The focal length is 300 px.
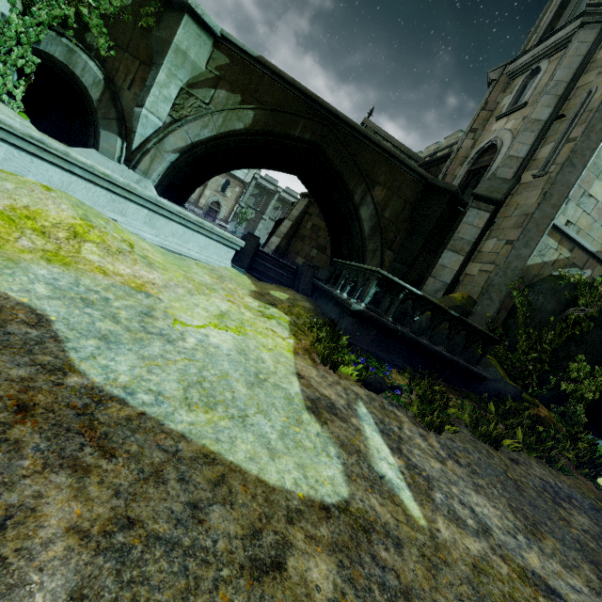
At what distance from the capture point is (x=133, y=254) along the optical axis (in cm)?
504

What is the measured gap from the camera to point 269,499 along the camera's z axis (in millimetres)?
2049

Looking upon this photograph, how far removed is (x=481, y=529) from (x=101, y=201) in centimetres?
758

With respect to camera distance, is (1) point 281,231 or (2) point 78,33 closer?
(2) point 78,33

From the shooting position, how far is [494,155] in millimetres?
12344

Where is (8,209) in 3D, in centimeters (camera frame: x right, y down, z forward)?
(-365, -115, 376)

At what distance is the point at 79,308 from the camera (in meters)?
2.95

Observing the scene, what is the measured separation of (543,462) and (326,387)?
4917mm

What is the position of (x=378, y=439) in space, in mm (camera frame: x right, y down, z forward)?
(971, 1737, 3768)

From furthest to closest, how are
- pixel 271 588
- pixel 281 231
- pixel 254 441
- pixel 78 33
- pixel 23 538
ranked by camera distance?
pixel 281 231 > pixel 78 33 > pixel 254 441 > pixel 271 588 > pixel 23 538

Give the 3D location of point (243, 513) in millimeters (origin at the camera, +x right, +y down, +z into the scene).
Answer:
(-355, 1303, 1850)

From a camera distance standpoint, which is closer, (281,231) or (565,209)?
(565,209)

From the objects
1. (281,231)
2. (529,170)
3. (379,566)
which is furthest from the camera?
(281,231)

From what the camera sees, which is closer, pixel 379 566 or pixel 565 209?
pixel 379 566

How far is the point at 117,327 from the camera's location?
9.80 feet

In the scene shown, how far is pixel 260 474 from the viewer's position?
2.22 metres

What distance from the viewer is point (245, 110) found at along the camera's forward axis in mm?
9008

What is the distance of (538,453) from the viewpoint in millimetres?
5848

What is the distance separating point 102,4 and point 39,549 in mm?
11827

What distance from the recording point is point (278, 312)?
263 inches

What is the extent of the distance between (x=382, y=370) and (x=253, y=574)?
5.23m

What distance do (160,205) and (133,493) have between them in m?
6.11

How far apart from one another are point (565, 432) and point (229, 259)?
967cm
